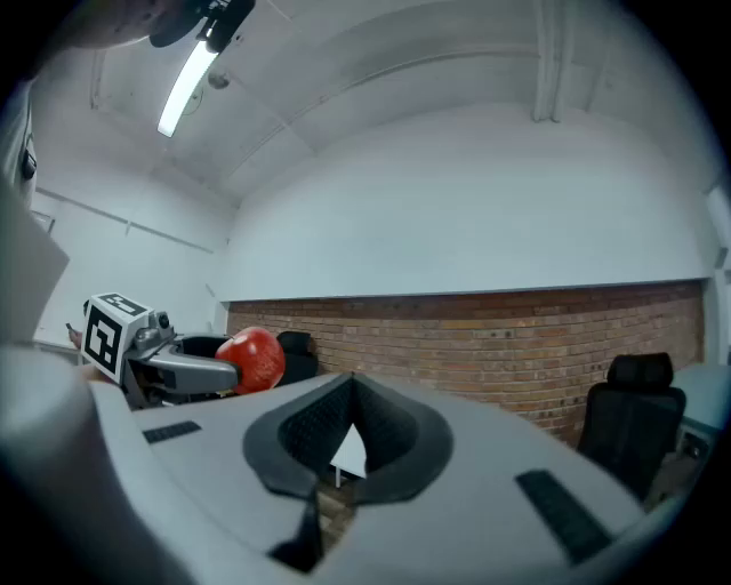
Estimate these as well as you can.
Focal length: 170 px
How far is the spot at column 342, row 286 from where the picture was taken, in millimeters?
That's 1110 millimeters.
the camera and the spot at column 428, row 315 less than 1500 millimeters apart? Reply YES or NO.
YES
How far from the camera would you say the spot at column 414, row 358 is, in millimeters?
Looks like 960 millimeters.
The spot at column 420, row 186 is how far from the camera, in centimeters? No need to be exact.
It's 99 centimeters away.
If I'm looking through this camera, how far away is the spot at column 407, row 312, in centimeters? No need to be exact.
Somewhere near 103 centimeters.
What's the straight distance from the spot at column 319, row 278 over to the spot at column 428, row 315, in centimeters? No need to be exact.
approx 78 centimeters
